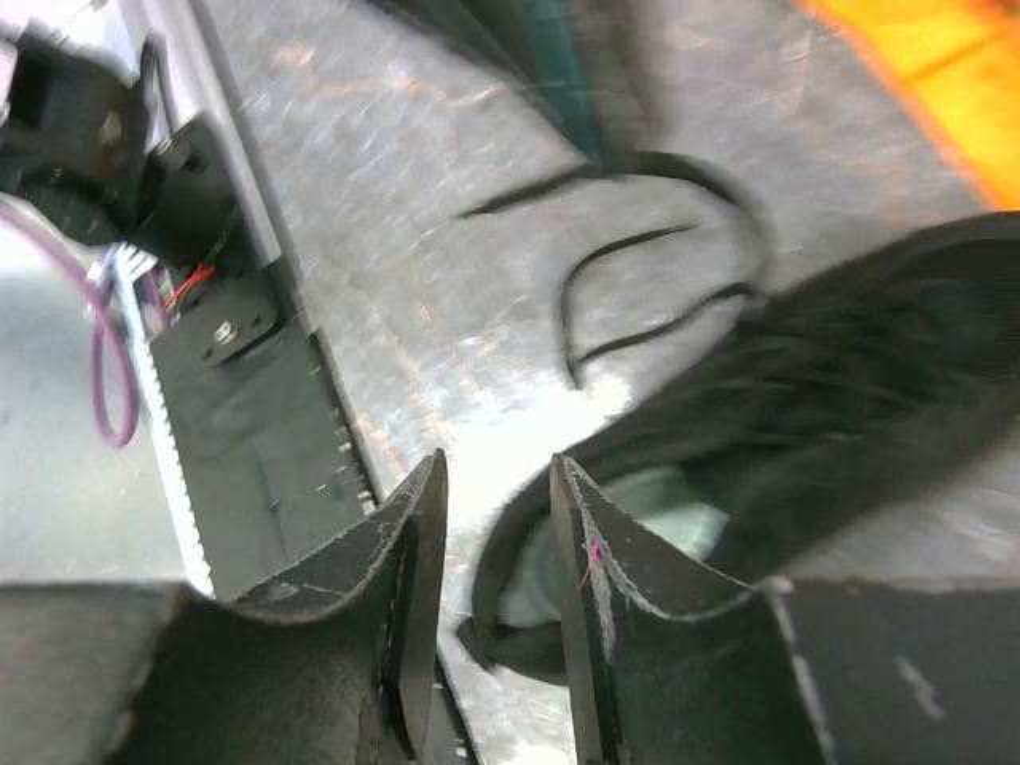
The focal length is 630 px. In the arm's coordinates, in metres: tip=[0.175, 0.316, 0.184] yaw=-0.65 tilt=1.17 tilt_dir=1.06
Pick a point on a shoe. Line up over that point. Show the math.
Shoe: pixel (855, 386)
Going straight down, the gripper lands at: (612, 517)
Gap right in the picture ≈ 0.094 m
Gap up in the picture ≈ 0.030 m
Picture right, in the arm's axes = (cos(yaw), sin(yaw)) = (cos(-0.65), sin(-0.65)) = (0.796, -0.605)
Picture up, in the arm's axes = (-sin(yaw), cos(yaw)) = (0.605, 0.796)
Move = gap right × picture right + gap up × picture up = 0.094 × (0.796, -0.605) + 0.030 × (0.605, 0.796) = (0.093, -0.033) m
New position = tip + move = (0.175, 0.316) + (0.093, -0.033) = (0.268, 0.283) m
Length of the move = √(0.093² + (-0.033)²) = 0.099 m
Lined up before moving (within 0.02 m)? 0.099 ≥ 0.02, so no
